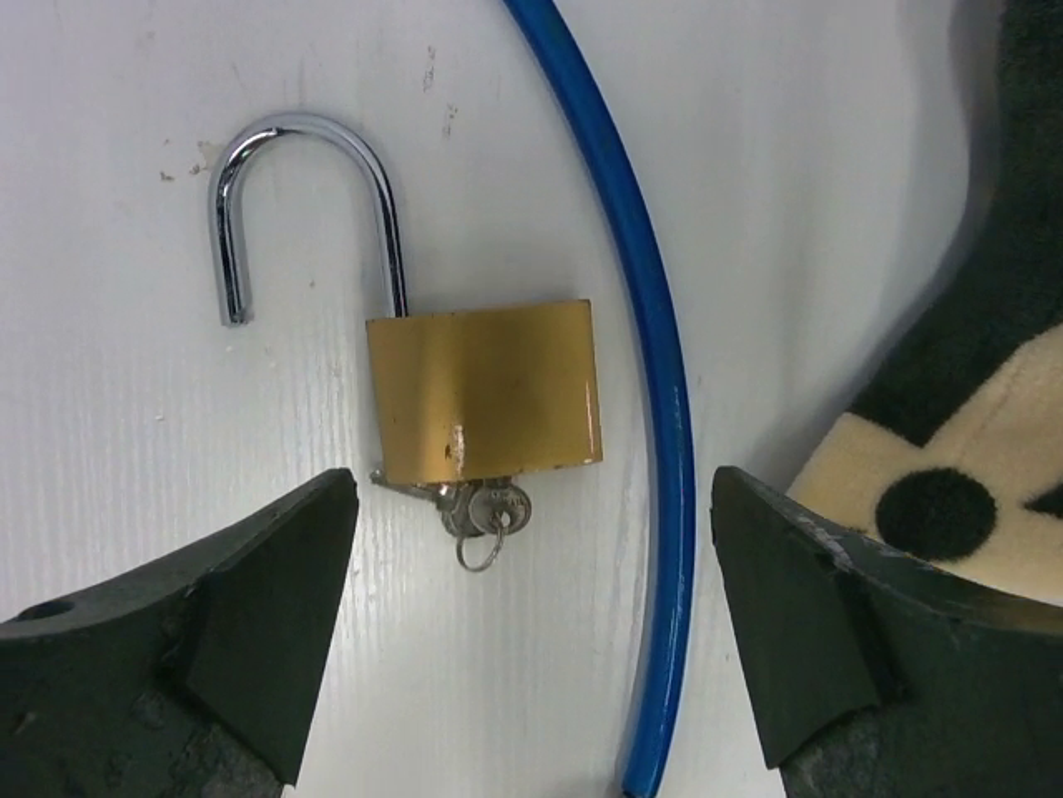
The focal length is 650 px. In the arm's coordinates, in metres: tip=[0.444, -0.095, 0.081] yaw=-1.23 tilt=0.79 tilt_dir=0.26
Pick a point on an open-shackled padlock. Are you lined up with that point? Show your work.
Open-shackled padlock: at (485, 391)
Spot straight below the gripper: (519, 448)
Offset right in the picture ≈ -0.010 m
Offset up in the picture ≈ 0.017 m
Picture right, in the arm's axes = (cos(yaw), sin(yaw)) = (cos(-1.23), sin(-1.23)) = (0.334, -0.942)
Picture up, in the arm's axes = (-sin(yaw), cos(yaw)) = (0.942, 0.334)
Move = offset right × picture right + offset up × picture up = -0.010 × (0.334, -0.942) + 0.017 × (0.942, 0.334) = (0.013, 0.015) m
Target = tip + move = (0.444, -0.095) + (0.013, 0.015) = (0.457, -0.080) m
Length of the move = √(0.013² + 0.015²) = 0.01985 m
Lined up (within 0.02 m)? 0.01985 < 0.02, so yes
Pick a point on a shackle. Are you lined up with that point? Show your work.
Shackle: at (296, 123)
Spot straight below the gripper: (519, 448)
Offset right in the picture ≈ -0.065 m
Offset up in the picture ≈ 0.096 m
Picture right, in the arm's axes = (cos(yaw), sin(yaw)) = (cos(-1.23), sin(-1.23)) = (0.334, -0.942)
Picture up, in the arm's axes = (-sin(yaw), cos(yaw)) = (0.942, 0.334)
Move = offset right × picture right + offset up × picture up = -0.065 × (0.334, -0.942) + 0.096 × (0.942, 0.334) = (0.069, 0.093) m
Target = tip + move = (0.444, -0.095) + (0.069, 0.093) = (0.513, -0.002) m
Length of the move = √(0.069² + 0.093²) = 0.116 m
Lined up (within 0.02 m)? 0.116 ≥ 0.02, so no
